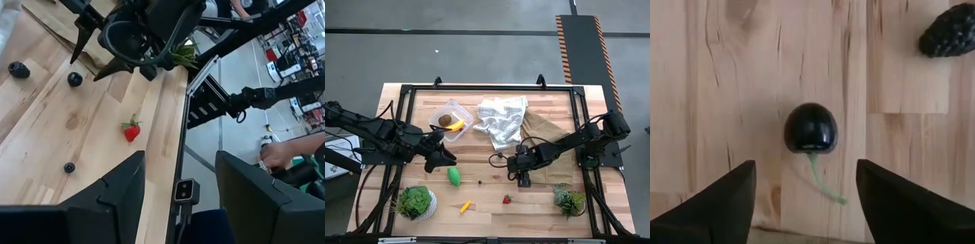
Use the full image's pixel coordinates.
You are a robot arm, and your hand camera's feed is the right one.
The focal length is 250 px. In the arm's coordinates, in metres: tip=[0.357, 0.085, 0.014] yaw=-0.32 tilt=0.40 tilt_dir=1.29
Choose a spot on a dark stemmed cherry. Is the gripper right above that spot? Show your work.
Dark stemmed cherry: pixel (810, 128)
Spot straight below the gripper: (807, 164)
Offset right in the image ≈ 0.000 m
Offset up in the image ≈ 0.018 m
Image right, in the arm's axes = (cos(yaw), sin(yaw)) = (cos(-0.32), sin(-0.32)) = (0.949, -0.315)
Image up, in the arm's axes = (-sin(yaw), cos(yaw)) = (0.315, 0.949)
Move = offset right × image right + offset up × image up = 0.000 × (0.949, -0.315) + 0.018 × (0.315, 0.949) = (0.006, 0.017) m
Target = tip + move = (0.357, 0.085) + (0.006, 0.017) = (0.363, 0.102) m
Length of the move = √(0.006² + 0.017²) = 0.018 m
Lined up (within 0.02 m)? 0.018 < 0.02, so yes
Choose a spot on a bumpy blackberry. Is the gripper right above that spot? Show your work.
Bumpy blackberry: pixel (952, 30)
Spot straight below the gripper: (807, 164)
Offset right in the image ≈ 0.066 m
Offset up in the image ≈ 0.063 m
Image right, in the arm's axes = (cos(yaw), sin(yaw)) = (cos(-0.32), sin(-0.32)) = (0.949, -0.315)
Image up, in the arm's axes = (-sin(yaw), cos(yaw)) = (0.315, 0.949)
Move = offset right × image right + offset up × image up = 0.066 × (0.949, -0.315) + 0.063 × (0.315, 0.949) = (0.082, 0.039) m
Target = tip + move = (0.357, 0.085) + (0.082, 0.039) = (0.439, 0.124) m
Length of the move = √(0.082² + 0.039²) = 0.091 m
Lined up (within 0.02 m)? 0.091 ≥ 0.02, so no
